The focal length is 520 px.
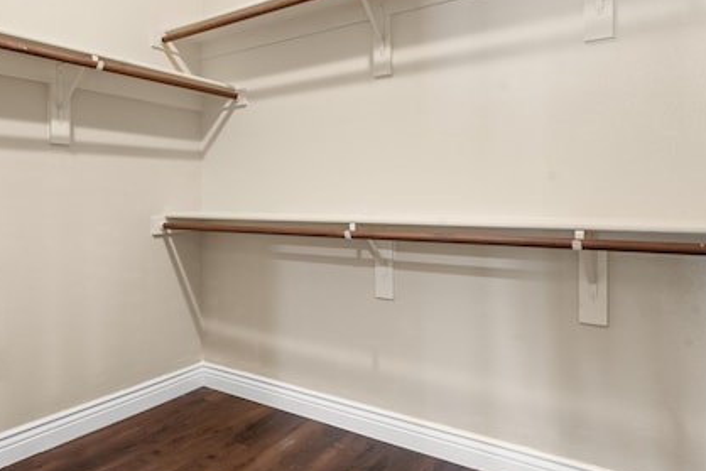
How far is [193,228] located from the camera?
7.15 feet

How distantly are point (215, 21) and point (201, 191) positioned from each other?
813 millimetres

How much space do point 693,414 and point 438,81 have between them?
4.21ft

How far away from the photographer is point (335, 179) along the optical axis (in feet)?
6.94

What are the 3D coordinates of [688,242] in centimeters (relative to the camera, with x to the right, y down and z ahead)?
(88, 2, 144)

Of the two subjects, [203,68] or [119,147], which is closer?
[119,147]

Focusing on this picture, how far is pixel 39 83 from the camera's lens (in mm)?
1827

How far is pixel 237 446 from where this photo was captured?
1922 millimetres

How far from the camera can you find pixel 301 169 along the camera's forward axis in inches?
86.8

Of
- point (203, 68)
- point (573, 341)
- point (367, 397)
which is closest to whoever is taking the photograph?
point (573, 341)

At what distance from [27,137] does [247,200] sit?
3.01 feet

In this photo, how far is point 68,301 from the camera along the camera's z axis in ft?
6.33

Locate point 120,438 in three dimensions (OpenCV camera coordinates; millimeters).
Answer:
(-909, 790, 1960)

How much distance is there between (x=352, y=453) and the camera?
1.92m

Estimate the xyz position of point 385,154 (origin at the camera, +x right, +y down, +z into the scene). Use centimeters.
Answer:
(12, -31, 199)

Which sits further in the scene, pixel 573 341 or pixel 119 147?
pixel 119 147

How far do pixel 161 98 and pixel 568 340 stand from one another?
1.88 meters

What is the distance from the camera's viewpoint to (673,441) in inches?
61.9

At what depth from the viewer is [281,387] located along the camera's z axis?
228cm

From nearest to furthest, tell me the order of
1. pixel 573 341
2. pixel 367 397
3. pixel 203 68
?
pixel 573 341 < pixel 367 397 < pixel 203 68

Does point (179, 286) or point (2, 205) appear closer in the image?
point (2, 205)

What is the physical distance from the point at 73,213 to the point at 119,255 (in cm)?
27

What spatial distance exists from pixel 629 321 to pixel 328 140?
1.23 meters
